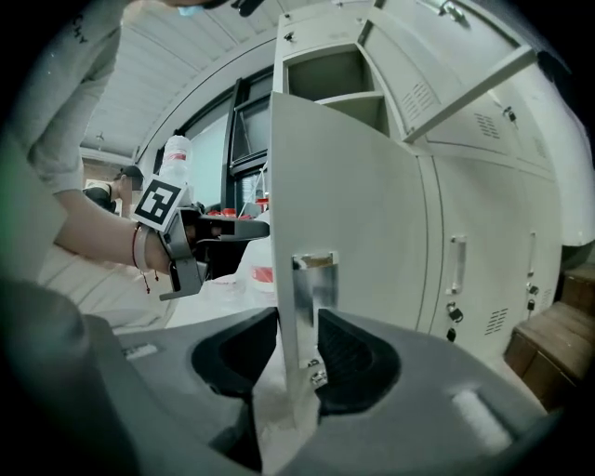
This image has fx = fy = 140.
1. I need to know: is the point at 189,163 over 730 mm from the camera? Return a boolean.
true
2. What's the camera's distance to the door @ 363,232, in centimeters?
12.6 cm
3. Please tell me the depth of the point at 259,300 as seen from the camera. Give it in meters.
0.487 m
